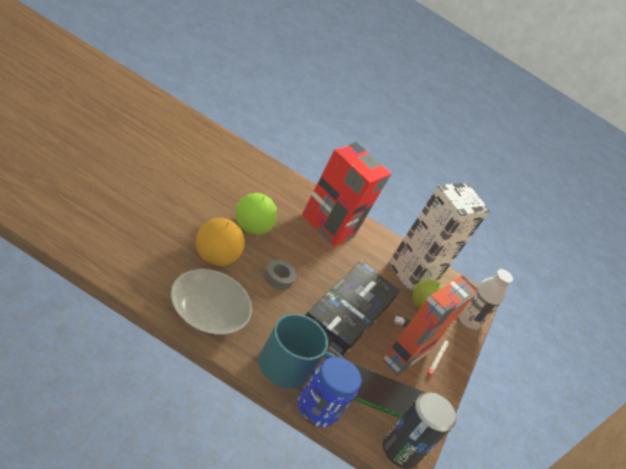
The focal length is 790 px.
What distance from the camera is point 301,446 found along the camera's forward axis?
2072 millimetres

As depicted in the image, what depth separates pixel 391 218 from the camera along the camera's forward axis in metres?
2.94

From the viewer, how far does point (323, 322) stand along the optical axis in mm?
1309

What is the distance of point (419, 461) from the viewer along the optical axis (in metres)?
1.19

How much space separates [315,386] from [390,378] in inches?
8.01

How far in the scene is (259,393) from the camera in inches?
47.42

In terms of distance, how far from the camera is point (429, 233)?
144.5 centimetres

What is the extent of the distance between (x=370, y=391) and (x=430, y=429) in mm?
171

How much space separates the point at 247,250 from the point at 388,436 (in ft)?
1.40

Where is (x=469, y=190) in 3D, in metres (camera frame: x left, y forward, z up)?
(-0.279, 1.438, 0.077)

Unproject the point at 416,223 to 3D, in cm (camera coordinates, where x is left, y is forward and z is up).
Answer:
(-18.9, 146.9, 1.9)

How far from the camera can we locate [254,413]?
2089 millimetres

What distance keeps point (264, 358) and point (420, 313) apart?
0.850 ft

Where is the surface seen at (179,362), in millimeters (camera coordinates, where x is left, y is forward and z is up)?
(363, 2117, -349)

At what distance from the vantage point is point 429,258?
1.45m

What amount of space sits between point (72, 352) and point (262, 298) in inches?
34.49

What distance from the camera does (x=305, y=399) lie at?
1184 mm

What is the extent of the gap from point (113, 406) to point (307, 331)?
88.9cm
